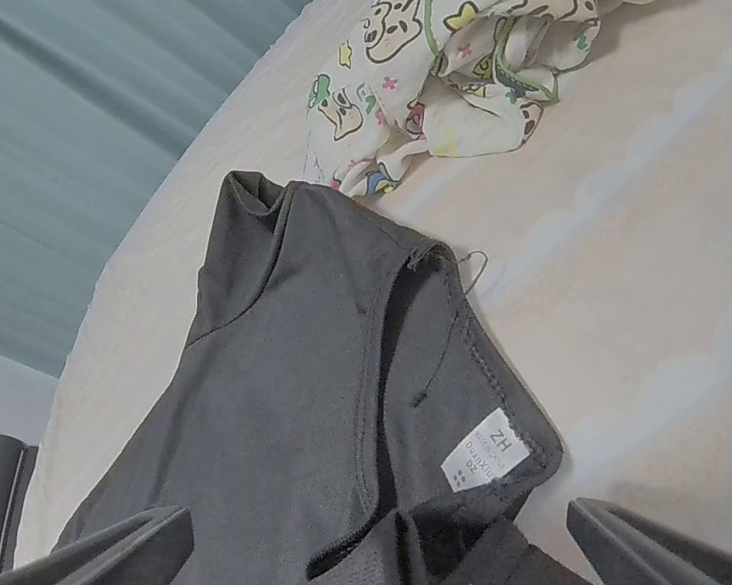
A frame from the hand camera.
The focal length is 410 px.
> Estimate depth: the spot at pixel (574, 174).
I'd say 0.160 m.
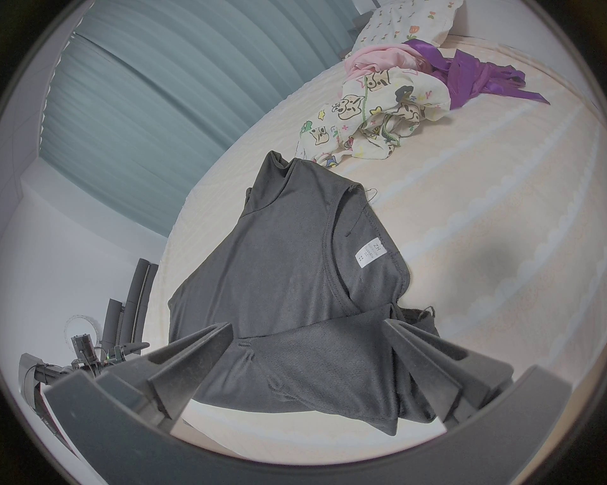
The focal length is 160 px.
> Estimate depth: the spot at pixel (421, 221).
I'd say 0.146 m.
